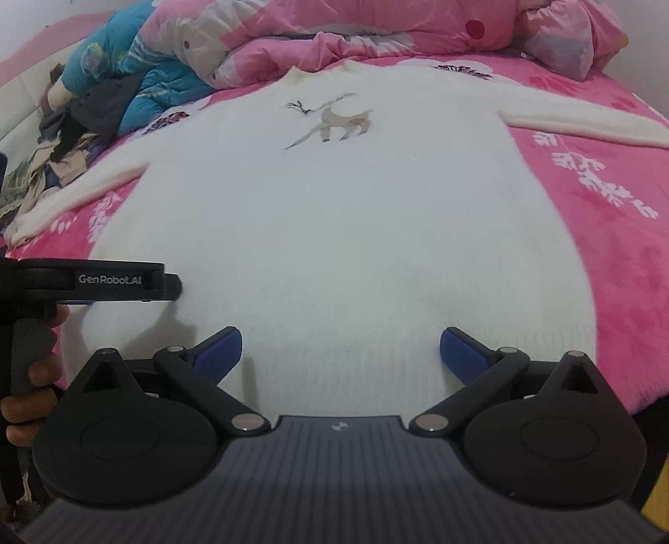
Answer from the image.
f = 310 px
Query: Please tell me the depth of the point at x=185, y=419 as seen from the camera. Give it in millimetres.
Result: 53 mm
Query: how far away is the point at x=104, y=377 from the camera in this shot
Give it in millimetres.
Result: 66 mm
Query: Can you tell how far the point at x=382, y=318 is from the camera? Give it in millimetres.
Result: 162 mm
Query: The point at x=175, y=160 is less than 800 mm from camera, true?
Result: Yes
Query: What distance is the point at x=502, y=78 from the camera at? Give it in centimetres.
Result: 42.7 cm
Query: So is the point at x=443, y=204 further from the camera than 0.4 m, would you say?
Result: No
